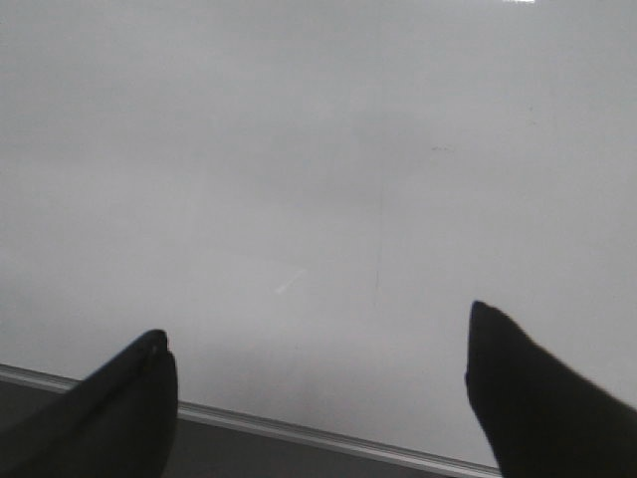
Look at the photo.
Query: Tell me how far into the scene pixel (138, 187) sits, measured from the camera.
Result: I'd estimate 331 mm.
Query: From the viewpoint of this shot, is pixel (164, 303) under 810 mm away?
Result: Yes
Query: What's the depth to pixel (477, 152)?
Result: Pixel (477, 152) sits about 291 mm away.
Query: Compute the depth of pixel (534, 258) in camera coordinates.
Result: It's about 313 mm away.
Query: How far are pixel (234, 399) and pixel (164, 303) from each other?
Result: It's about 101 mm.
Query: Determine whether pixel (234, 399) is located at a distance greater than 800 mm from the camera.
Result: No
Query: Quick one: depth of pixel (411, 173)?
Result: Around 301 mm.
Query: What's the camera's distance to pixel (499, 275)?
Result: Maybe 321 mm.
